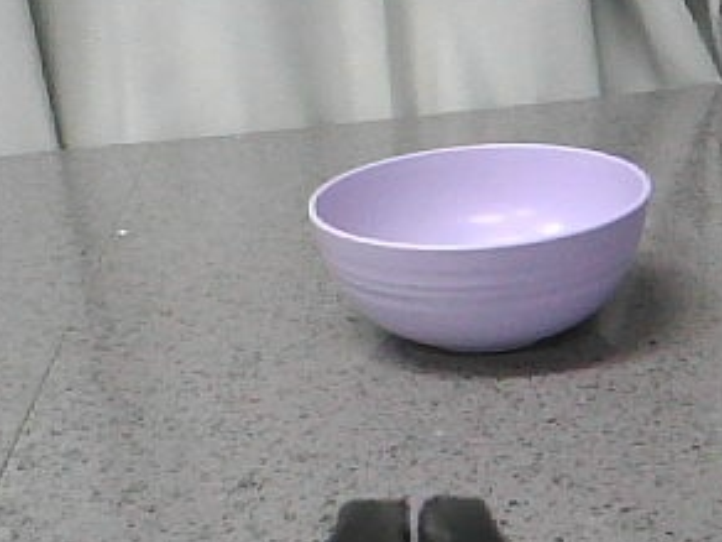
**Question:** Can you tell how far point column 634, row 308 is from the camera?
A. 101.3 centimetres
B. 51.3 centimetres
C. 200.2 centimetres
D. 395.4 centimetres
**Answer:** B.

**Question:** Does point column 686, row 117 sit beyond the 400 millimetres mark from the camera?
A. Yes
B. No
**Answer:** A.

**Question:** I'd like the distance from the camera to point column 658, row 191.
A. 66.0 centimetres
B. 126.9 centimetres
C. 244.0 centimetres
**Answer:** A.

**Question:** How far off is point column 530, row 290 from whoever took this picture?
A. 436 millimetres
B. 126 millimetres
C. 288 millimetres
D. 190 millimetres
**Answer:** A.

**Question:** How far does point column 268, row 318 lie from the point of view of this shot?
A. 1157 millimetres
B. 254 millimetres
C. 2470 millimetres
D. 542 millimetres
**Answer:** D.

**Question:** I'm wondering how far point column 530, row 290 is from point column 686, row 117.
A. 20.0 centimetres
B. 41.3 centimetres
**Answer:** B.

